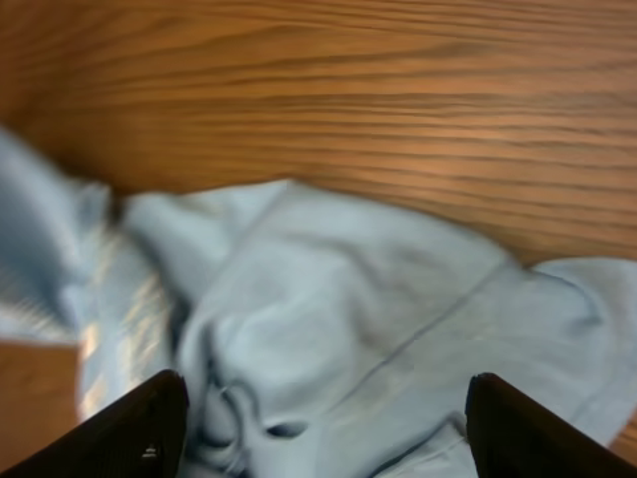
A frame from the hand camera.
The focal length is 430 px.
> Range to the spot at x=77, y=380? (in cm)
About 33.1 cm.
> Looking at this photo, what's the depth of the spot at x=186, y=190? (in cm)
28.1 cm, roughly.
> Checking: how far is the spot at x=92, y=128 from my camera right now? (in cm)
About 30.5 cm from the camera.
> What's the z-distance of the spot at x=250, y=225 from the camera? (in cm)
Maybe 26.3 cm.
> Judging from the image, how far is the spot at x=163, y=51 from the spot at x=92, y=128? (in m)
That's roughly 0.079 m.
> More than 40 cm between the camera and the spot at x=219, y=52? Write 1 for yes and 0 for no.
0
